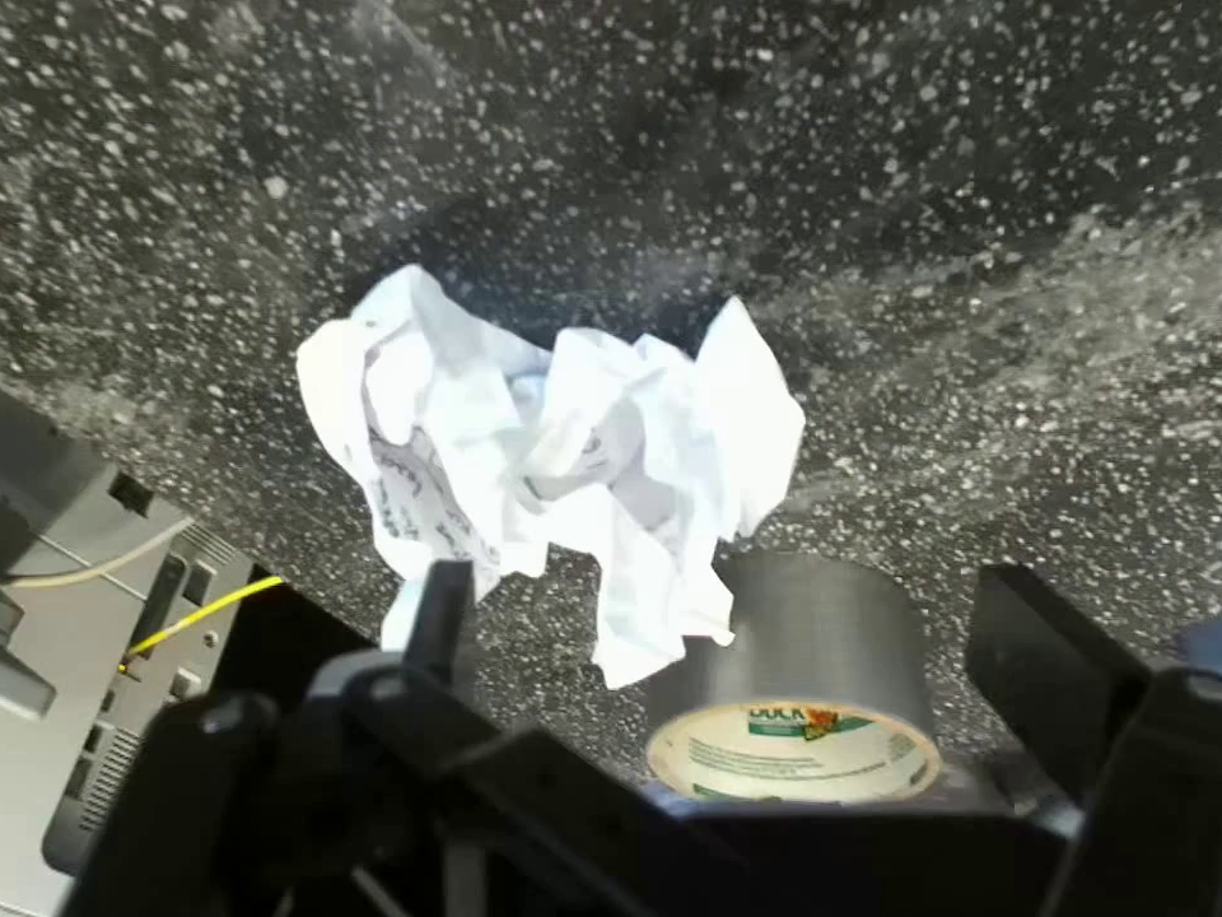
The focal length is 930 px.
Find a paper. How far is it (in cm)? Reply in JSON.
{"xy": [600, 443], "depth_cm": 19.6}
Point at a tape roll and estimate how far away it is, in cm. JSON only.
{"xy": [769, 743], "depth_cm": 31.9}
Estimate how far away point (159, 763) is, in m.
0.098
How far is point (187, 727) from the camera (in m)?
0.104
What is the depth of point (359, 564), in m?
0.307
